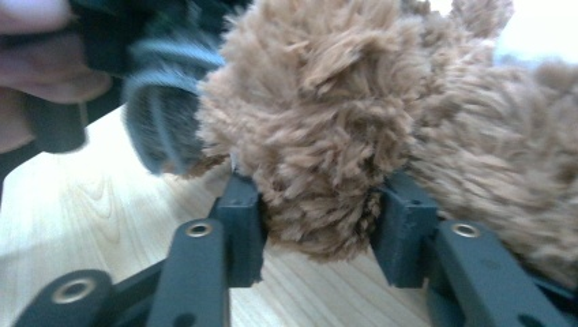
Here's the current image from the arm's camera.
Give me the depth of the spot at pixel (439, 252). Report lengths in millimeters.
65 millimeters.
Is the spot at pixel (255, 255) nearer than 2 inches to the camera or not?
Nope.
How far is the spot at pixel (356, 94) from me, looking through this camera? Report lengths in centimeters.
7.4 centimeters.
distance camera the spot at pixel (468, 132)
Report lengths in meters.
0.079 meters.
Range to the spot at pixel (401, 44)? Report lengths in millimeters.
75 millimeters.
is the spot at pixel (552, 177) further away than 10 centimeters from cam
Nope.
